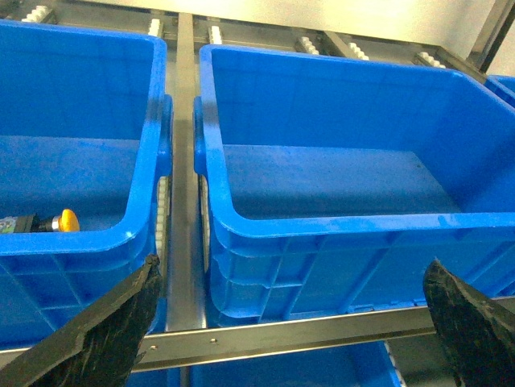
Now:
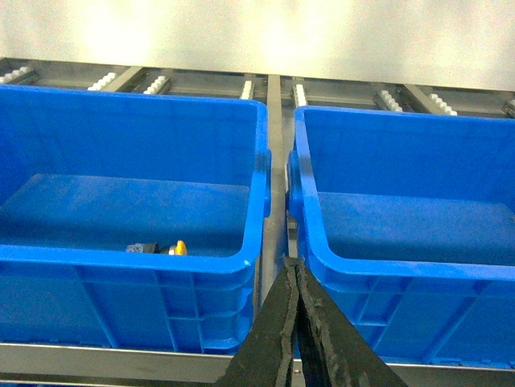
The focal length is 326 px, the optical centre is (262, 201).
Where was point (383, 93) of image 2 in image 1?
[304, 39]
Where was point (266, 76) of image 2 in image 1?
[177, 15]
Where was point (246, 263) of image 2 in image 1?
[129, 235]
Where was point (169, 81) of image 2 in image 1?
[53, 14]
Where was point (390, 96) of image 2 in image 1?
[311, 43]
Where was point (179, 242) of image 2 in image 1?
[66, 211]
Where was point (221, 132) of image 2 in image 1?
[113, 75]
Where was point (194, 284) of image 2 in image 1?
[63, 266]
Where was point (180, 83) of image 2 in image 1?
[69, 17]
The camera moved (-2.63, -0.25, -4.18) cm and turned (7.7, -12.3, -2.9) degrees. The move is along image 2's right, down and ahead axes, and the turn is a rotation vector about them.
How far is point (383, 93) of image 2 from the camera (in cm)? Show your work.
In image 1: (304, 39)
Lens distortion: small
Corrected for the turn = (304, 39) rotated by (-7.7, 12.3, 2.9) degrees = (381, 88)
Disparity in y = 88 - 93 = -5 px, too small to triangulate
Estimated depth ~ 103.8 cm
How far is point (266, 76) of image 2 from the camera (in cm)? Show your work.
In image 1: (177, 15)
Lens distortion: small
Corrected for the turn = (177, 15) rotated by (-7.7, 12.3, 2.9) degrees = (259, 72)
Disparity in x = 259 - 266 = -7 px, too small to triangulate
Estimated depth ~ 107.3 cm
